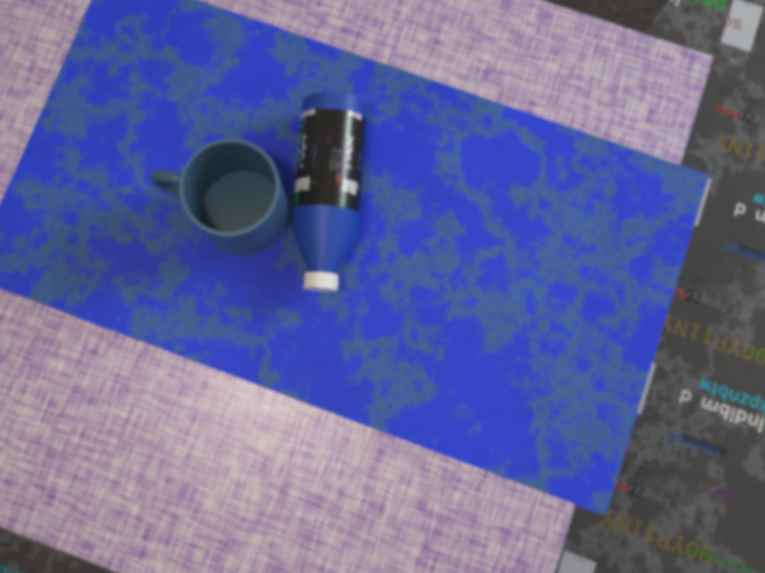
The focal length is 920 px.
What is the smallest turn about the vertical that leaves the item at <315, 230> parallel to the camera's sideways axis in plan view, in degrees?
86°.
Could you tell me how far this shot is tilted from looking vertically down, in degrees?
8°.
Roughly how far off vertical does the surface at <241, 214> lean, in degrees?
90°.
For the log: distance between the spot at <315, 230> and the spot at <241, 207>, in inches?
3.7 in.
